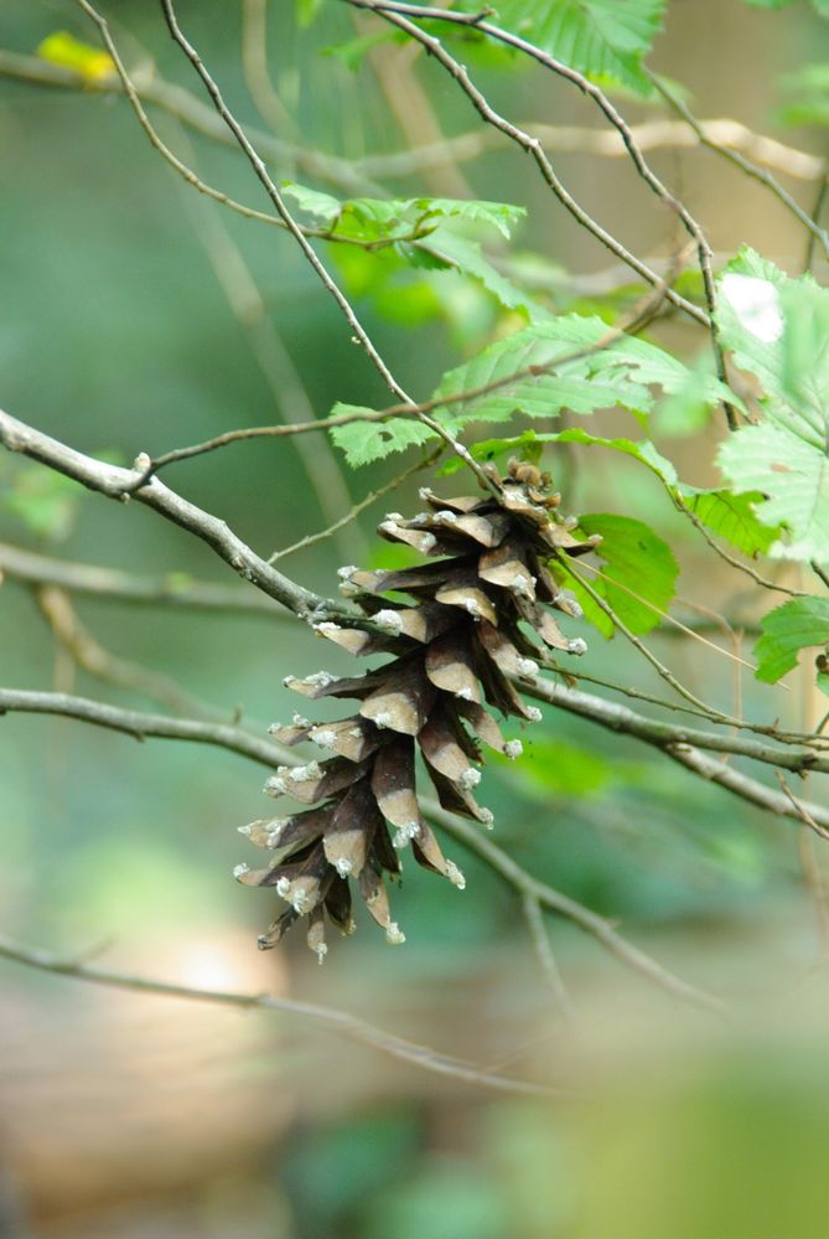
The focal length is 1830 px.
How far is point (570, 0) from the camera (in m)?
0.53
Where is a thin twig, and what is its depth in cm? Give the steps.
Position in the image: (438, 401)
Edges: (144, 475), (657, 315)
Span in the image = √((657 - 144)² + (475 - 315)²) = 537 px
Real span ≈ 11.3 cm
Distance = focal length · real span / span in the image = 1830 · 11.3 / 537 = 38.5 cm
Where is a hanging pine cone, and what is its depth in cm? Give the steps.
Position in the image: (418, 700)
Edges: (273, 945), (537, 473)
Span in the image = √((537 - 273)² + (945 - 473)²) = 541 px
Real span ≈ 11.9 cm
Distance = focal length · real span / span in the image = 1830 · 11.9 / 541 = 40.3 cm
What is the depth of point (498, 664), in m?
0.40
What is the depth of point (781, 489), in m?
0.38
